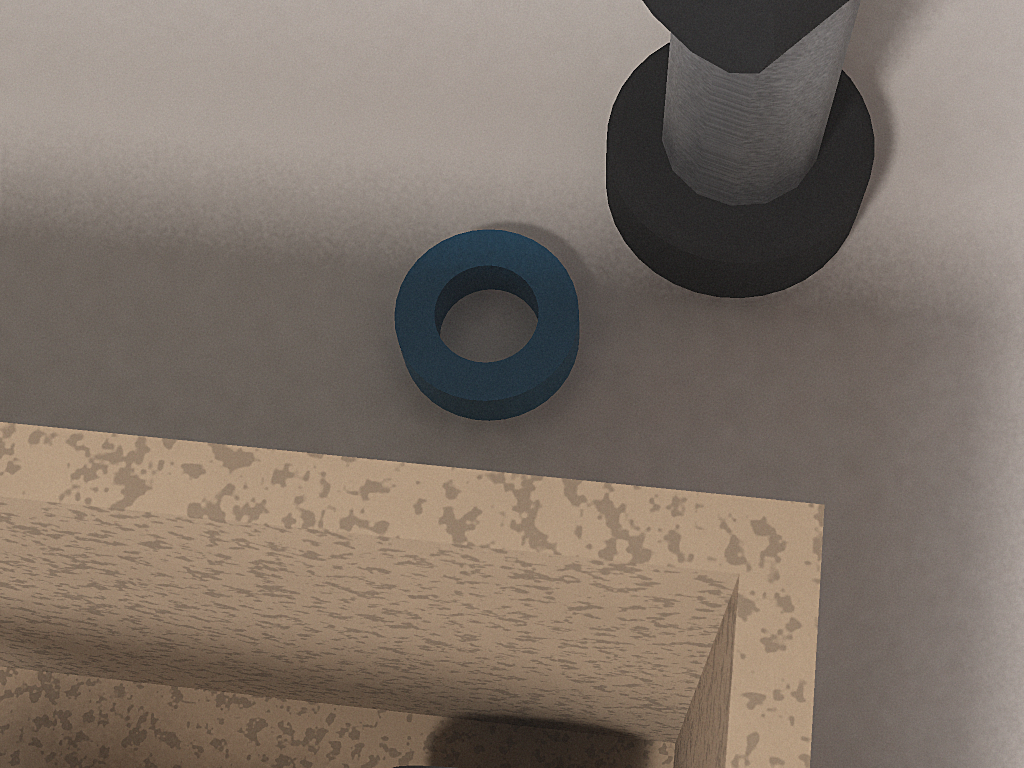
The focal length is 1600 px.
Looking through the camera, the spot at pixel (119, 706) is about 47.2 cm away.
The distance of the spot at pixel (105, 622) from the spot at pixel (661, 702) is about 13.5 cm.
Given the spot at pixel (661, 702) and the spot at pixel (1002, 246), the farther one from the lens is the spot at pixel (1002, 246).
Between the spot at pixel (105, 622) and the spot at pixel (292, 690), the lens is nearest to the spot at pixel (105, 622).
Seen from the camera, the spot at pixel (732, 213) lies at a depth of 48.0 cm.
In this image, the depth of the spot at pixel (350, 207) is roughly 52.6 cm.
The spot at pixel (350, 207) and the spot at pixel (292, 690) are 16.3 cm apart.
